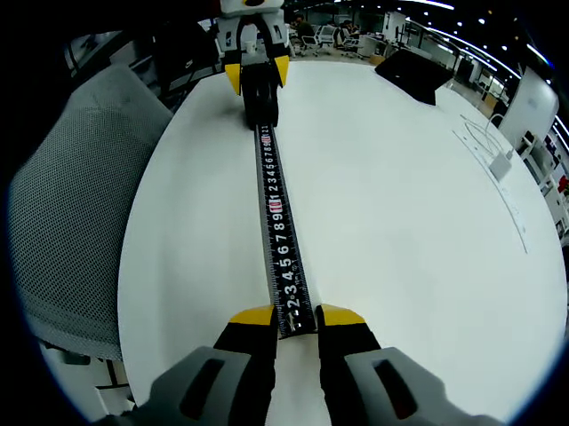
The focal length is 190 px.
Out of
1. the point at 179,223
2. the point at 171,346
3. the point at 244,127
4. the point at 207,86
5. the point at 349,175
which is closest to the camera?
the point at 171,346

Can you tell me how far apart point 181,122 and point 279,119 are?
189 millimetres

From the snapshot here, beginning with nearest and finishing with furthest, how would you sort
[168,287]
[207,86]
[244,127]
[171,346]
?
1. [171,346]
2. [168,287]
3. [244,127]
4. [207,86]

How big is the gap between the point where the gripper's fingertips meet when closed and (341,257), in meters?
0.052

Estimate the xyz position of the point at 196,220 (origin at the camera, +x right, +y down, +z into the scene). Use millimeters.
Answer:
(-93, 3, 167)

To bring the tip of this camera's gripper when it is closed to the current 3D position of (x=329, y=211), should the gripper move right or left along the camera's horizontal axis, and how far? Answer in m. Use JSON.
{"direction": "right", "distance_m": 0.030}

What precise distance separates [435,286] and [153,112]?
51.1 centimetres

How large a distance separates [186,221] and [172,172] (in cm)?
8.7

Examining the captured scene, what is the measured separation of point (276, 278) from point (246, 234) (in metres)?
0.051

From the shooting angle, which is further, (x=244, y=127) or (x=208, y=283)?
(x=244, y=127)

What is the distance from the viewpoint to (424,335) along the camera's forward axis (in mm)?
107

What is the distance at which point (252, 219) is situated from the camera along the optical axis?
16.6 centimetres

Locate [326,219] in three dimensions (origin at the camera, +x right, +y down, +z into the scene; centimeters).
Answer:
(3.1, 0.2, 16.5)

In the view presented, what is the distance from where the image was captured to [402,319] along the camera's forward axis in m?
0.118

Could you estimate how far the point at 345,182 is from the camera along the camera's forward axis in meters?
0.186

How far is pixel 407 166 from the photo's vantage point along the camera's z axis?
0.658 ft

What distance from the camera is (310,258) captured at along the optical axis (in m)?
0.147

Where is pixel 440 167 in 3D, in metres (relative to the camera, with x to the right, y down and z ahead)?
(0.215, -0.073, 0.204)

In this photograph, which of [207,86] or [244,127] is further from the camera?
[207,86]

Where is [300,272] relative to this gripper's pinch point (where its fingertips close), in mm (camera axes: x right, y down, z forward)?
(3, -23, 4)

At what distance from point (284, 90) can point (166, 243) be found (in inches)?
13.20

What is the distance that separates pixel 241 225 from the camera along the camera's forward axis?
0.163m

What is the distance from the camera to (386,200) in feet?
0.573

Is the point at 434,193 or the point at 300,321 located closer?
the point at 300,321

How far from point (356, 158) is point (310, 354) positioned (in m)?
0.203

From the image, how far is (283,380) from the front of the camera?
0.325ft

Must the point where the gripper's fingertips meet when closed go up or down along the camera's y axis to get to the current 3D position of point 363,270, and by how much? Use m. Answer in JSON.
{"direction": "up", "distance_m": 0.019}
